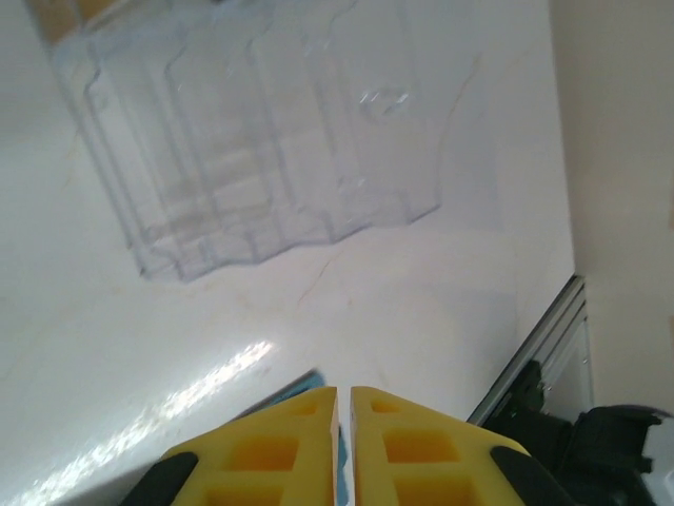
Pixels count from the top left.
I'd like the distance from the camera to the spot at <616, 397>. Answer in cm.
69.7 cm
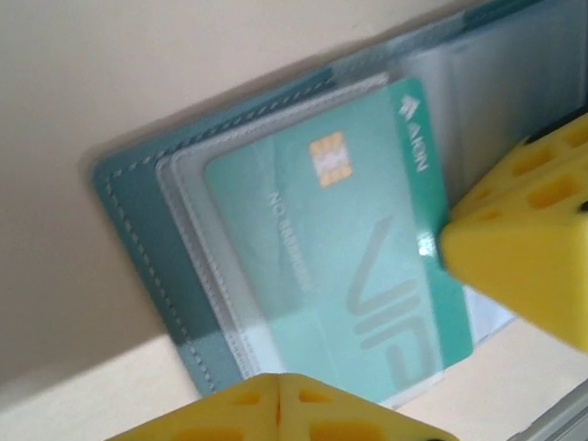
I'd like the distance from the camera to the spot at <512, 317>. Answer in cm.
18.1 cm
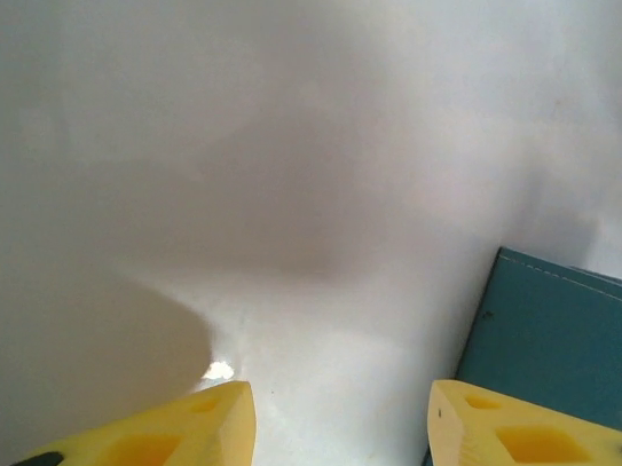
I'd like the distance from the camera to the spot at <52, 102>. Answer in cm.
6.6 cm
